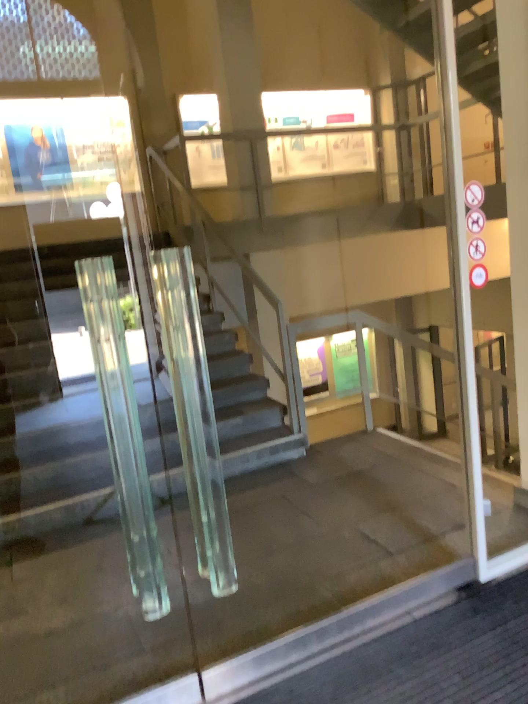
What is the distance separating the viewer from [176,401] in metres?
1.87

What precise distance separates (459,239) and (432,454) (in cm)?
200

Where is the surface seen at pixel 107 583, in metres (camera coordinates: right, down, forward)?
(-0.75, 1.15, 2.81)

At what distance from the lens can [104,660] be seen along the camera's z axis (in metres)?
2.25

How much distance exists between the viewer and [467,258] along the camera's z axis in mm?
2332

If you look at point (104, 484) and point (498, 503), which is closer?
point (498, 503)

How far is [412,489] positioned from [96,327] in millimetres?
2308

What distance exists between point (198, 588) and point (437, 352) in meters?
1.99

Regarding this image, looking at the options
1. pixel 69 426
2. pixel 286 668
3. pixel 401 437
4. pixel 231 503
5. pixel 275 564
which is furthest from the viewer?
pixel 401 437

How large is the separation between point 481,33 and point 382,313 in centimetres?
201

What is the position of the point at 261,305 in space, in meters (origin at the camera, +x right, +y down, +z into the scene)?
(-0.01, -0.27, 4.03)

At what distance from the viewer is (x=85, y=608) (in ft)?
8.61

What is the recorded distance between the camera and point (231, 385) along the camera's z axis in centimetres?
463

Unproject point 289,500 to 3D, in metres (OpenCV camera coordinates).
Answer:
(0.15, 0.93, 3.45)

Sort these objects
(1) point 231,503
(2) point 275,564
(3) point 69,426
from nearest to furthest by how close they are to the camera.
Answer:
(2) point 275,564 → (1) point 231,503 → (3) point 69,426

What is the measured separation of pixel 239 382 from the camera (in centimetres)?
465

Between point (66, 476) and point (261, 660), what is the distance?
2.08 meters

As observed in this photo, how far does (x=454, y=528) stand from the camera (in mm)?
2916

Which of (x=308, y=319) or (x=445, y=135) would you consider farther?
(x=308, y=319)

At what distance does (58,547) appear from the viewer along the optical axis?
3.26 metres

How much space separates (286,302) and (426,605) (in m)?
2.27

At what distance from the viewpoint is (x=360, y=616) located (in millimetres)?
2260

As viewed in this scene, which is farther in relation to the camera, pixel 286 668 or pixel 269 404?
pixel 269 404
